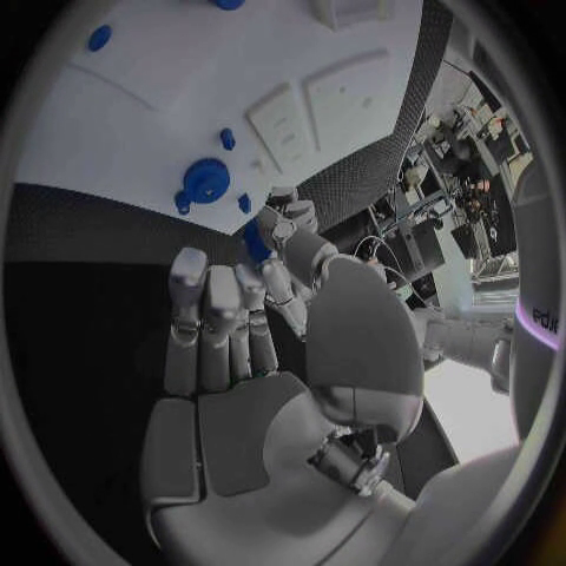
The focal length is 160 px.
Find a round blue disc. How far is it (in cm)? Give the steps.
Position in the image: (206, 182)
Edges: (206, 158), (206, 203)
Size in pixels = 203 - 158 = 45 px
Real size ≈ 4.7 cm
Distance = focal length × real size / size in pixels = 160 × 4.7 / 45 = 16.7 cm
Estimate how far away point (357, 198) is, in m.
0.446
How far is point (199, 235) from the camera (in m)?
0.292
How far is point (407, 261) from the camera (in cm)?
92.0
